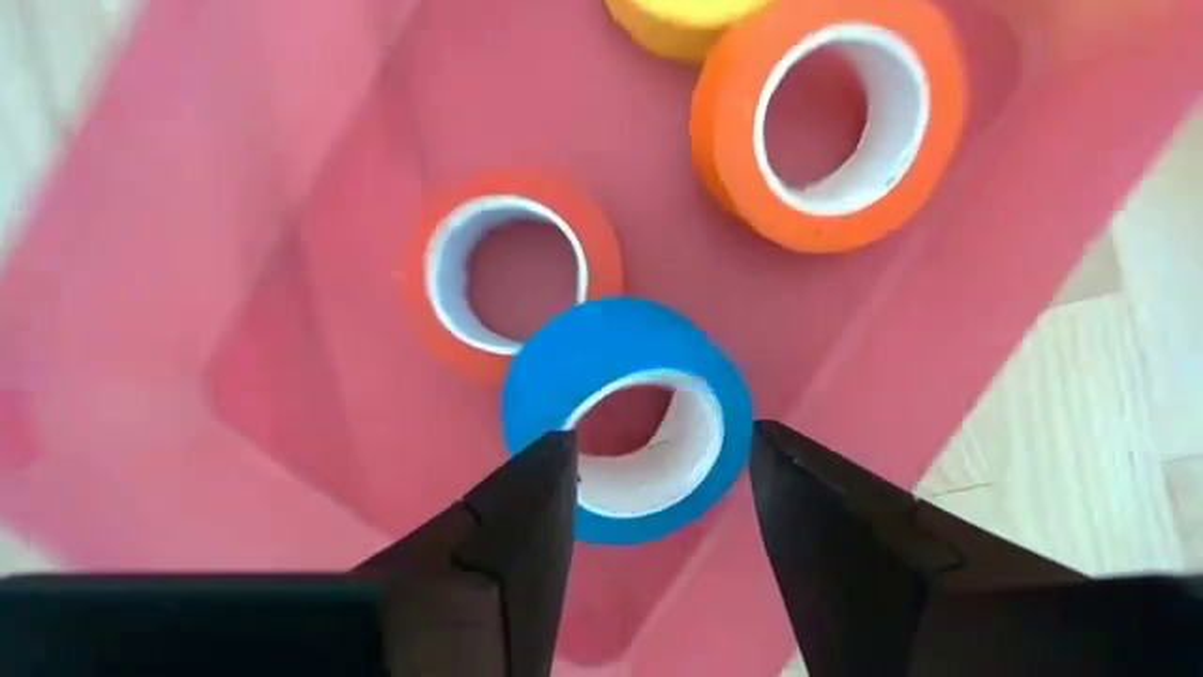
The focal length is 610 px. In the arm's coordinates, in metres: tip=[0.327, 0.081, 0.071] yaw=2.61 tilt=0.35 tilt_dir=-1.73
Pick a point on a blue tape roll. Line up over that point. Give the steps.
Blue tape roll: at (624, 418)
Going straight down, the gripper lands at: (671, 398)
Error right in the image ≈ -0.014 m
Error up in the image ≈ -0.008 m
Image right, in the arm's axes = (cos(yaw), sin(yaw)) = (cos(2.61), sin(2.61)) = (-0.862, 0.507)
Image up, in the arm's axes = (-sin(yaw), cos(yaw)) = (-0.507, -0.862)
Move = error right × image right + error up × image up = -0.014 × (-0.862, 0.507) + (-0.008) × (-0.507, -0.862) = (0.016, 0.000) m
Goal = tip + move = (0.327, 0.081) + (0.016, 0.000) = (0.343, 0.081) m
Distance to move = √(0.016² + 0.000²) = 0.016 m
Lined up already (within 0.02 m)? 0.016 < 0.02, so yes
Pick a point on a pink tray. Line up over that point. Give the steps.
Pink tray: at (228, 226)
Going straight down, the gripper lands at: (671, 398)
Error right in the image ≈ -0.146 m
Error up in the image ≈ 0.052 m
Image right, in the arm's axes = (cos(yaw), sin(yaw)) = (cos(2.61), sin(2.61)) = (-0.862, 0.507)
Image up, in the arm's axes = (-sin(yaw), cos(yaw)) = (-0.507, -0.862)
Move = error right × image right + error up × image up = -0.146 × (-0.862, 0.507) + 0.052 × (-0.507, -0.862) = (0.099, -0.119) m
Goal = tip + move = (0.327, 0.081) + (0.099, -0.119) = (0.426, -0.038) m
Distance to move = √(0.099² + (-0.119)²) = 0.155 m
Lined up already (within 0.02 m)? 0.155 ≥ 0.02, so no
